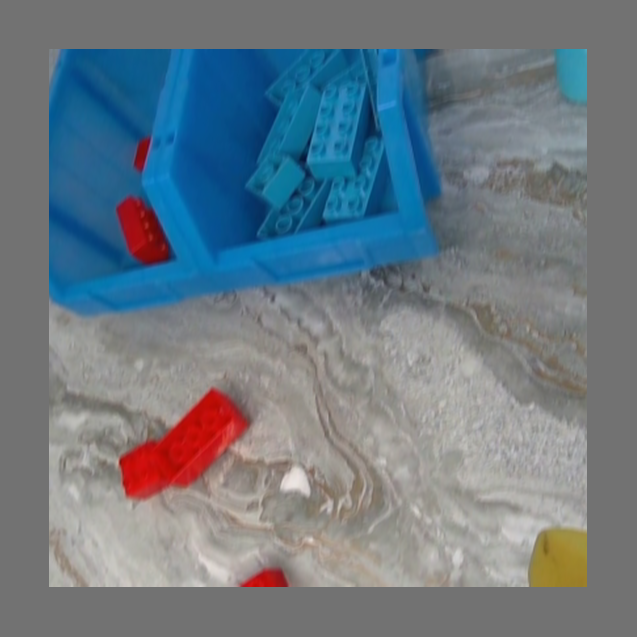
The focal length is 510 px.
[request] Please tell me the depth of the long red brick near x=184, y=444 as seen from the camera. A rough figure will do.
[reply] about 35 centimeters
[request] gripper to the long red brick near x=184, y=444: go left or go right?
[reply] left
